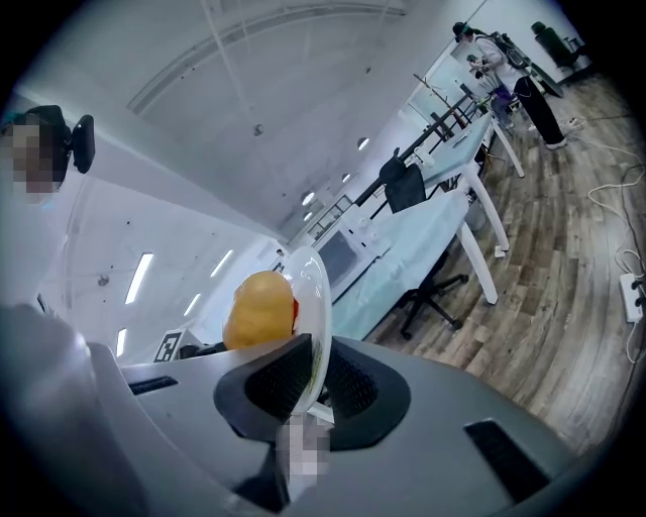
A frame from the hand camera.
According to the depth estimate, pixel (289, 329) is 12.2 cm from the camera.
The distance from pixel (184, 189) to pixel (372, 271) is 162.2 cm.
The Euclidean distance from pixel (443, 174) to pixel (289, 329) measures 121.3 cm.
